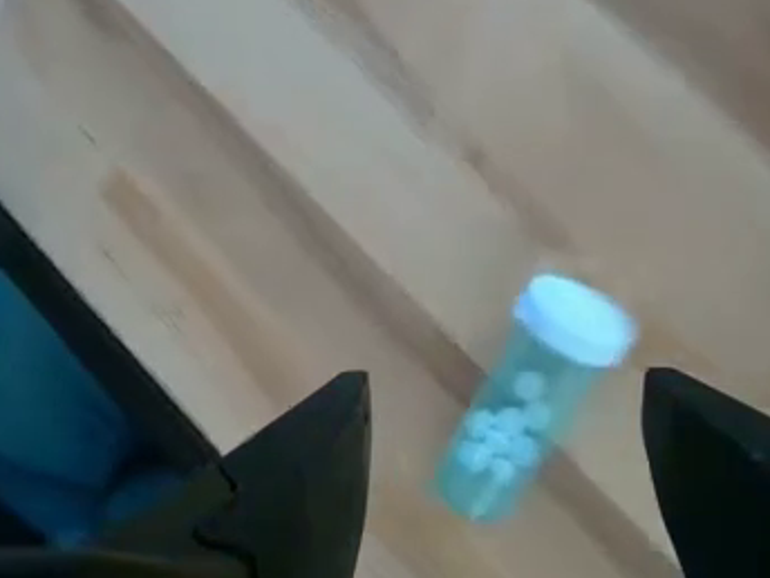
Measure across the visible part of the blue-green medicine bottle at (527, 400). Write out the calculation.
Real size ~ 2.5 cm
Edge pixels: (490, 374), (568, 430)
Size in the image = sqrt((568 - 490)**2 + (430 - 374)**2) = 96 px
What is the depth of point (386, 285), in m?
0.20
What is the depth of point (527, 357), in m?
0.18
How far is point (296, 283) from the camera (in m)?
0.22
